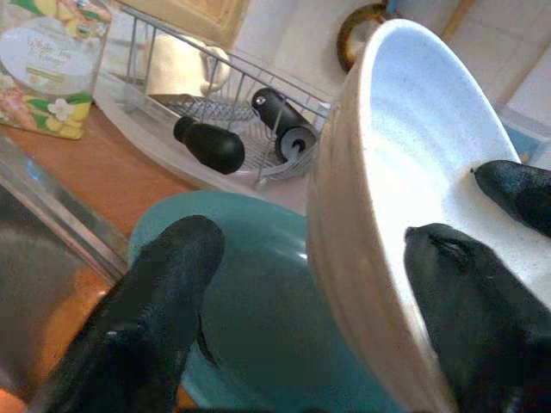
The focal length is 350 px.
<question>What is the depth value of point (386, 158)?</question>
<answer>about 0.180 metres</answer>
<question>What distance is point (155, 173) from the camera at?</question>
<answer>about 0.339 metres</answer>
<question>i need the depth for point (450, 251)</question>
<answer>about 0.080 metres</answer>
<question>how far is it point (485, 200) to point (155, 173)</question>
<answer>about 0.280 metres</answer>
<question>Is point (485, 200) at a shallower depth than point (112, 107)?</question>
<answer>yep</answer>
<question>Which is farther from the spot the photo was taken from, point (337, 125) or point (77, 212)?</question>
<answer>point (77, 212)</answer>
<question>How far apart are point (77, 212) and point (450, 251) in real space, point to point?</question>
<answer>about 0.233 metres</answer>
